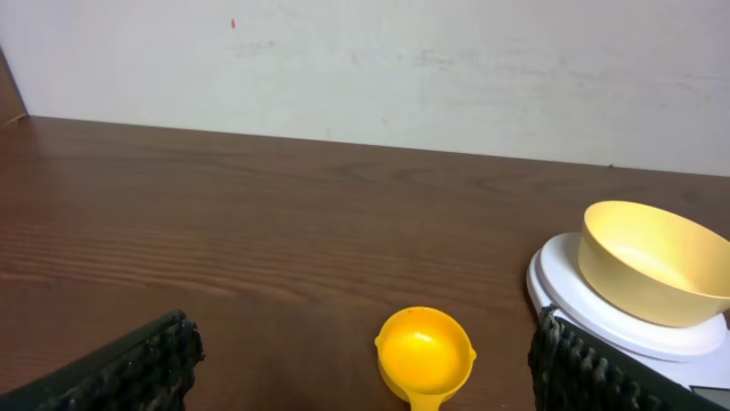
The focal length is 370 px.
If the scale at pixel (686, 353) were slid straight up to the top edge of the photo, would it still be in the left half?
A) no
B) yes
A)
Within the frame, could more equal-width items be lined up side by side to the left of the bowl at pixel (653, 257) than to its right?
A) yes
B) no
A)
